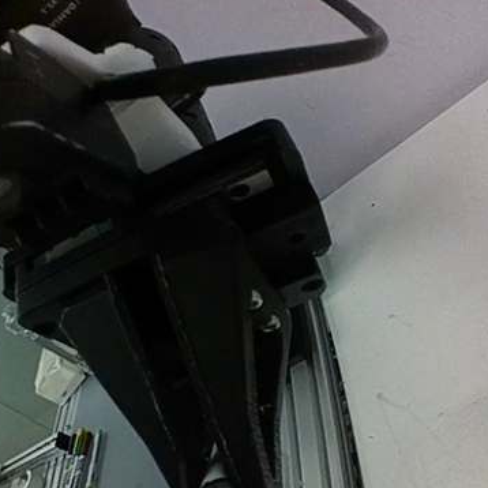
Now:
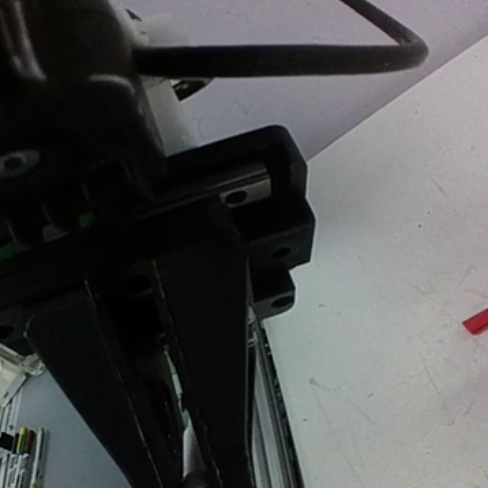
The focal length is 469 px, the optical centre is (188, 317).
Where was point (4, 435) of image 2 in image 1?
[61, 435]
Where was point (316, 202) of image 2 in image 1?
[384, 206]
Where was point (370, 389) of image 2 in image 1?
[440, 408]
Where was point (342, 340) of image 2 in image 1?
[413, 353]
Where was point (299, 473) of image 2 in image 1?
out of view
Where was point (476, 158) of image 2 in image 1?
out of view
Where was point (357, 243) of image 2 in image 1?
[430, 249]
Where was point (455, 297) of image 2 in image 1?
out of view
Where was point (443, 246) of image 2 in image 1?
out of view
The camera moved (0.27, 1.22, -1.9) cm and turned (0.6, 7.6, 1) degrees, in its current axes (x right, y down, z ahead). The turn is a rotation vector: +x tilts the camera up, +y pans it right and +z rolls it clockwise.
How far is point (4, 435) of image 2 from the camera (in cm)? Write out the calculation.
In image 1: (61, 435)
Lens distortion: too large to triangulate
Depth ≈ 78.7 cm
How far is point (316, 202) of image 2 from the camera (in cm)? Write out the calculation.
In image 1: (384, 206)
Lens distortion: too large to triangulate
Depth ≈ 57.1 cm
